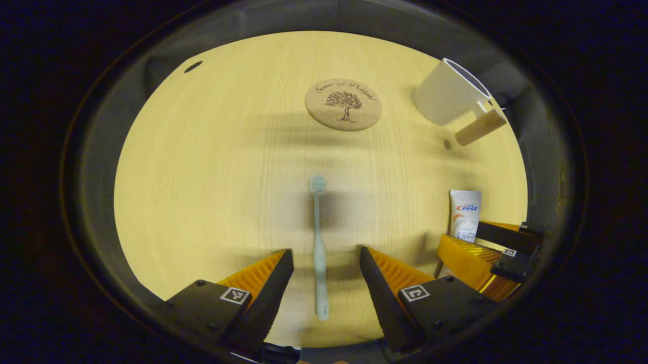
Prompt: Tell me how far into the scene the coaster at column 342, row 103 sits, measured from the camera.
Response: Looks like 16.9 centimetres.

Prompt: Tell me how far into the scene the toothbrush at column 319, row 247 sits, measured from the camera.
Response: Looks like 14.4 centimetres.

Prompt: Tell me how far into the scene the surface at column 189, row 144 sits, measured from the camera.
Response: Looks like 14.9 centimetres.

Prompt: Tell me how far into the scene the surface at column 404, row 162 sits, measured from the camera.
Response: Looks like 16.8 centimetres.

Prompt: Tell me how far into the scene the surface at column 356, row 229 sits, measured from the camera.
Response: Looks like 15.4 centimetres.

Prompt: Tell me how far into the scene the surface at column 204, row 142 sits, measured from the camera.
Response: Looks like 15.1 centimetres.

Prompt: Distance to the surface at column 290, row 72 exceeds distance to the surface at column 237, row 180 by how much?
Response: Close to 2.6 centimetres.

